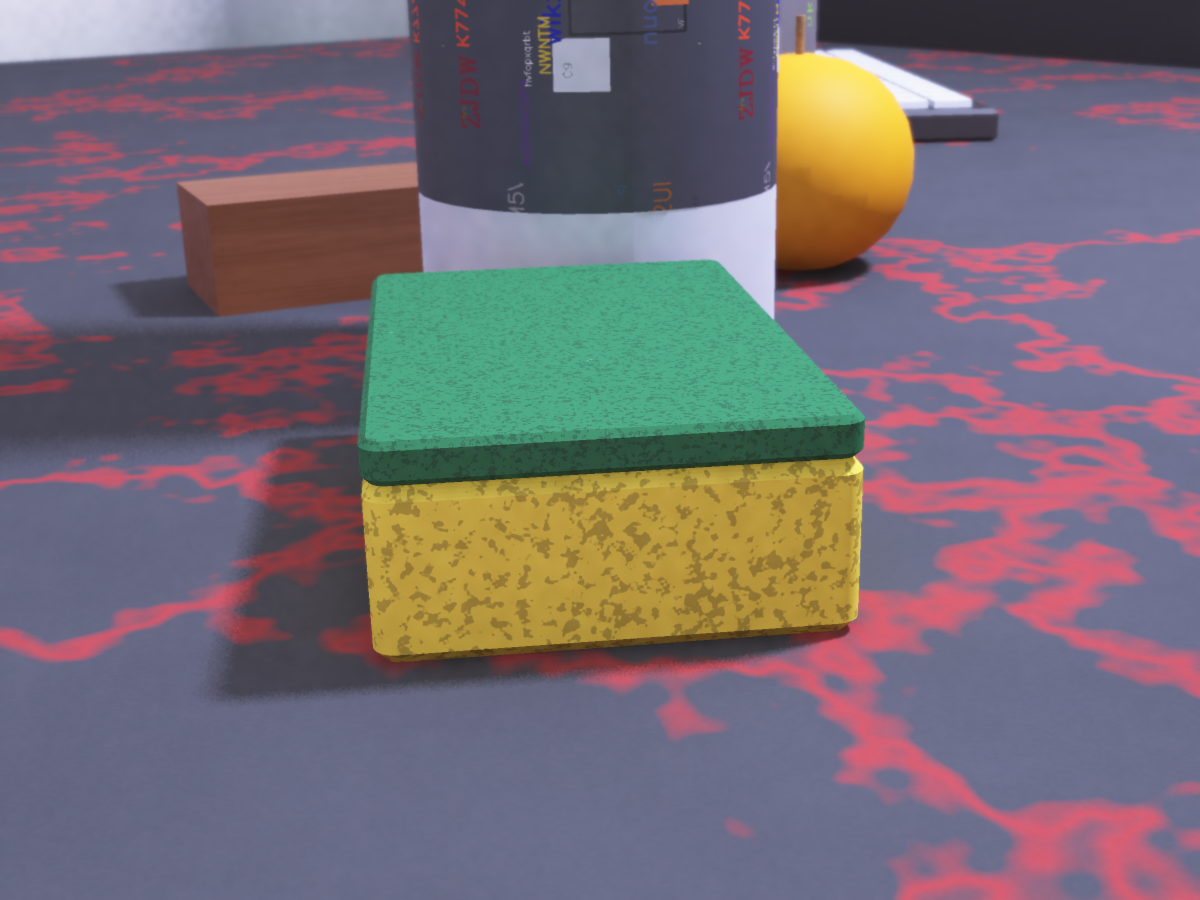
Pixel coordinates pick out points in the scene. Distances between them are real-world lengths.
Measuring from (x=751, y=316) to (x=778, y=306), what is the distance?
0.140m

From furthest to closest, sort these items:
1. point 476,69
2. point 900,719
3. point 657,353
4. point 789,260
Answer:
point 789,260 > point 476,69 > point 657,353 > point 900,719

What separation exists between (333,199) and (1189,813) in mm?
282

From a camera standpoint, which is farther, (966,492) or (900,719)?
(966,492)

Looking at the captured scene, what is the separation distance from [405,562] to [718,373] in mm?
53

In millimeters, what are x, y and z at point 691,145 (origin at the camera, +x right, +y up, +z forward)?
(17, 58, 291)

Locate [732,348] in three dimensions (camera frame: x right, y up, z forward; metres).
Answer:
(0.020, 0.015, 0.230)

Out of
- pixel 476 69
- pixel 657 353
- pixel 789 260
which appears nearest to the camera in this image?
pixel 657 353

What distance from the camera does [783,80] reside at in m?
0.397

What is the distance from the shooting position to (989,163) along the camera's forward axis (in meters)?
0.604

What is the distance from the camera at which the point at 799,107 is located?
1.285 ft

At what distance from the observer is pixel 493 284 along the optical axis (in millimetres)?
275

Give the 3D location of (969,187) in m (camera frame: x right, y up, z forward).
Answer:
(0.133, 0.094, 0.551)

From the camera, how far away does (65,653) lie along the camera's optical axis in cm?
20.8

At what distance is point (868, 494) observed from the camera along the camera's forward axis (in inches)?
10.18

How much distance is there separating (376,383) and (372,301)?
54mm

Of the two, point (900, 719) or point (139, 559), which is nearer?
point (900, 719)

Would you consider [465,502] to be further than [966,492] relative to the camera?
No

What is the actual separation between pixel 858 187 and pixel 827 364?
0.261 feet

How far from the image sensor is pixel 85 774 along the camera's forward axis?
0.582 feet

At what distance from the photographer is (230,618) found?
0.217 metres

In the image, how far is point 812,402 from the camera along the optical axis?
204 millimetres

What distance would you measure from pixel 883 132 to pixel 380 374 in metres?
0.217
